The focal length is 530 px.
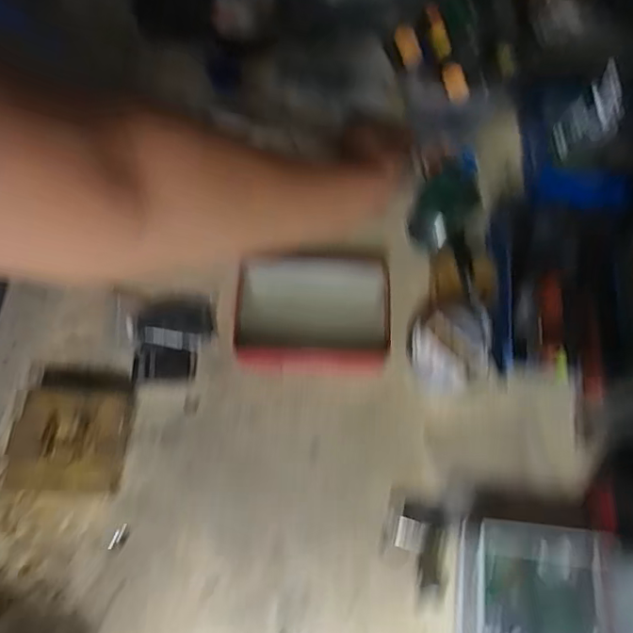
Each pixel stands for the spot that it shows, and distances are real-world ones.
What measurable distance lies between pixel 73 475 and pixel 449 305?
331 mm

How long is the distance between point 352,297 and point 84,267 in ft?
0.847

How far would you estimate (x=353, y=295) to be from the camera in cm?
45.8

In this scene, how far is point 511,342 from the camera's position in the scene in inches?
16.92

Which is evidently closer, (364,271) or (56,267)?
(56,267)

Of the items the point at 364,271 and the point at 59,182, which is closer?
the point at 59,182

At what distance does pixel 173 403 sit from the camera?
0.441m

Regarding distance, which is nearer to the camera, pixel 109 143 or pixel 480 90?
pixel 109 143

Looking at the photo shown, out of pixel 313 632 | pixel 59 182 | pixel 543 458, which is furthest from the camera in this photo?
pixel 543 458

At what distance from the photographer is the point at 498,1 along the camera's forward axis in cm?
49.0

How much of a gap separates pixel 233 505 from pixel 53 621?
14.8 cm

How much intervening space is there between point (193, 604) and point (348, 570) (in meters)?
0.117

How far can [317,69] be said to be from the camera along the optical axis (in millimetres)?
581

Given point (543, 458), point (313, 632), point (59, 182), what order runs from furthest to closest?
point (543, 458), point (313, 632), point (59, 182)

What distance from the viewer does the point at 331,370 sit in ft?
1.486

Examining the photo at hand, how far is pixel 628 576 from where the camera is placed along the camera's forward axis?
34.6cm

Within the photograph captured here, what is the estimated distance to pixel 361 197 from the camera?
0.437 m

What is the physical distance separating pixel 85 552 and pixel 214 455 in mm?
117

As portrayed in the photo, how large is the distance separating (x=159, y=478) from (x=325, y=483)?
0.434ft

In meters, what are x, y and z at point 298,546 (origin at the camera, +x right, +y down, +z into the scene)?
(-0.014, 0.177, 0.409)

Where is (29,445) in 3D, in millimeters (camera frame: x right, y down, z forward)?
(-220, 98, 406)

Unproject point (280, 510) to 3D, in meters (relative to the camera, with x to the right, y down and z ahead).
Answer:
(-0.029, 0.153, 0.420)

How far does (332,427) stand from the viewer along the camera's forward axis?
0.440 m
